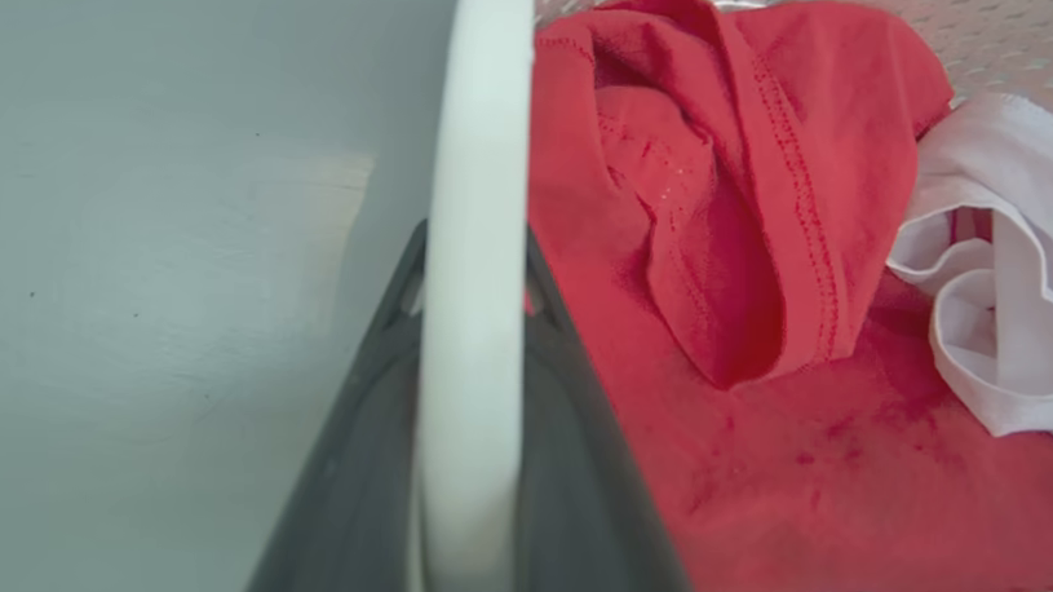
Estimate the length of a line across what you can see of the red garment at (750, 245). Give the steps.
Physical size ≈ 21.0 cm
Opposite edges: (559, 20), (1044, 589)
Apparent size = √((1044 - 559)² + (589 - 20)²) = 748 px
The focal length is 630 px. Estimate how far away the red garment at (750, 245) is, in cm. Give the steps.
Depth = focal length × physical size / apparent size = 630 × 21.0 / 748 = 17.7 cm
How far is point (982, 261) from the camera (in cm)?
19.1
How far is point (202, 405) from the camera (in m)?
0.220
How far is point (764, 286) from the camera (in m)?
0.170
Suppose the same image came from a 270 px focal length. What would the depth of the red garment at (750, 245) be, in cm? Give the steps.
Depth = focal length × physical size / apparent size = 270 × 21.0 / 748 = 7.6 cm
